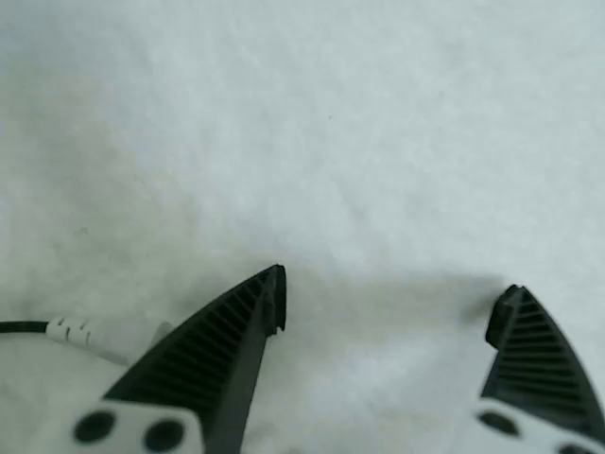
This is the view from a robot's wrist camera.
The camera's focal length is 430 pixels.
Judging by eye, the surface at [164, 68] is 0.122 m from the camera.
The distance between the lens and the surface at [191, 276] is 0.132 m.
The distance from the surface at [324, 224] to the surface at [259, 326] is 0.035 m.
In camera coordinates, the surface at [458, 254] has a depth of 0.125 m.
Along the camera's viewing axis, the surface at [259, 326] is 0.112 m out.
Between the surface at [191, 276] and the surface at [458, 254], the distance is 0.081 m.
The estimated distance from the surface at [59, 200] to the surface at [164, 68] is 0.051 m.
